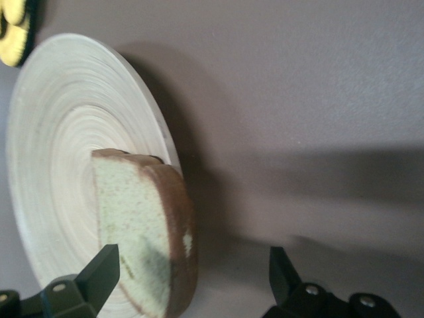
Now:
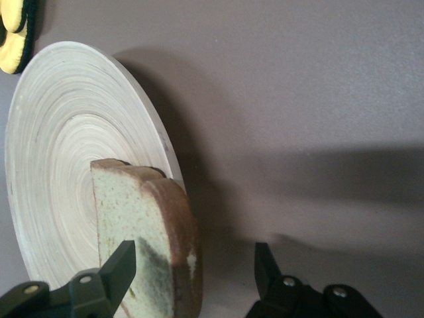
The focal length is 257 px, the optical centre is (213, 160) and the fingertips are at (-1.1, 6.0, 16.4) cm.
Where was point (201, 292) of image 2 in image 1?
[197, 271]
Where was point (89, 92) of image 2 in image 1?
[90, 84]
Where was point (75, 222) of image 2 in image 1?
[75, 211]
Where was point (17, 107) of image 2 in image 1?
[19, 99]
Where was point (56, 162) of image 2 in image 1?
[57, 153]
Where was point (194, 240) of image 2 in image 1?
[190, 221]
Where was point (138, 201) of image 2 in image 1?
[137, 185]
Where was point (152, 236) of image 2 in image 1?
[150, 218]
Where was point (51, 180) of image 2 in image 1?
[52, 170]
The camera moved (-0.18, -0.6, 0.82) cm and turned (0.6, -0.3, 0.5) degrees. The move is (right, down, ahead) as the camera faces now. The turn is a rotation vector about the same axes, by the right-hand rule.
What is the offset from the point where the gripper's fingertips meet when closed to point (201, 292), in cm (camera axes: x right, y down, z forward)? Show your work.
Match in image 1: (197, 271)
Lens distortion: small
Corrected for the turn = (197, 271) rotated by (-0.6, 0.3, -0.5) degrees = (199, 274)
Shift in y = 274 - 292 = -18 px
Pixels from centre = 274 - 160 = 114 px
Depth = (focal length * move down - pixels from centre * move ahead) / shift = (257 * (-0.6) - 114 * 0.82) / (-18) = (-154.2 - 93.48) / (-18) = -247.68 / (-18) = 13.8 cm
Right of the camera = (x - centre x) * depth / focal length = (201 - 213) * 13.8 / 257 = -0.6 cm
Down from the camera = (y - centre y) * depth / focal length = (292 - 160) * 13.8 / 257 = 7.1 cm
Offset = (right, down, depth) - fingertips = (-0.6, 7.1, 13.8) - (-1.1, 6.0, 16.4) = (0.5, 1.1, -2.6) cm
Would closing now pinch that exact spot? maybe
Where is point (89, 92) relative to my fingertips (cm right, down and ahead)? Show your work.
Match in image 1: (90, 84)
Lens distortion: small
Corrected for the turn = (90, 84) rotated by (-0.6, 0.3, -0.5) degrees = (91, 88)
Shift in y = 88 - 92 = -4 px, too small to triangulate
Depth ≈ 22.8 cm
Right of the camera = (x - centre x) * depth / focal length = (89 - 213) * 22.8 / 257 = -11.0 cm
Down from the camera = (y - centre y) * depth / focal length = (92 - 160) * 22.8 / 257 = -6.0 cm
Offset = (right, down, depth) - fingertips = (-11.0, -6.0, 22.8) - (-1.1, 6.0, 16.4) = (-9.9, -12.0, 6.4) cm
Would closing now pinch that exact spot? no
